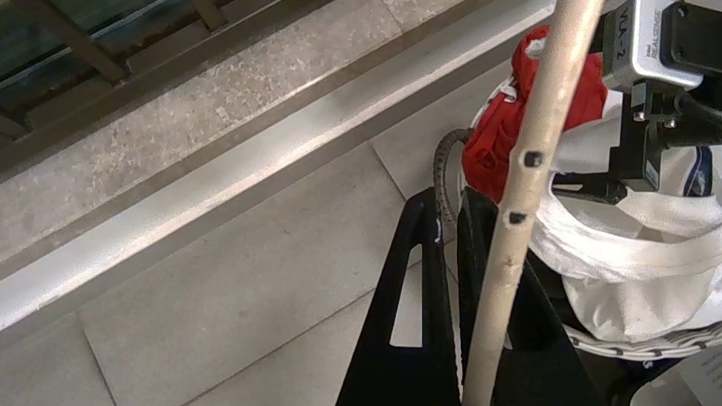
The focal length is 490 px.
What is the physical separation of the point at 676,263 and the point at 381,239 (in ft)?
1.731

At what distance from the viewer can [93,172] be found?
632 millimetres

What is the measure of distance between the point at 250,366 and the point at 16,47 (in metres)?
0.548

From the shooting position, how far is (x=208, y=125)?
631 millimetres

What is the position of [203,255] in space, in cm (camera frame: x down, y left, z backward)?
(9.2, 27.4, -87.6)

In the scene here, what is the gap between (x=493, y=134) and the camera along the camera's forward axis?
1.686 feet

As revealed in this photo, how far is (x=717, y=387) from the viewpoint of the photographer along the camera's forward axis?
0.500 metres

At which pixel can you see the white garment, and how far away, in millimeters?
(658,262), 372 millimeters

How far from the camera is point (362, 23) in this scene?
0.639m

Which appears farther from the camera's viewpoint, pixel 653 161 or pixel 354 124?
pixel 354 124

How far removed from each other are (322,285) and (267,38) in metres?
0.407

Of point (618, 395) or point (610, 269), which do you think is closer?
point (610, 269)

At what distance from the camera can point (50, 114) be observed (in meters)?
0.595

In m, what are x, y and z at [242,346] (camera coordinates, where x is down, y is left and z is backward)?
(0.244, 0.200, -0.834)

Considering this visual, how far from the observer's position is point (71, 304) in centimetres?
86.2

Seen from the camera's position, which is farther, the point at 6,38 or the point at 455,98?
the point at 455,98

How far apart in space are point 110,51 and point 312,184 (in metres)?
0.383

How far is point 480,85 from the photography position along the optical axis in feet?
2.930
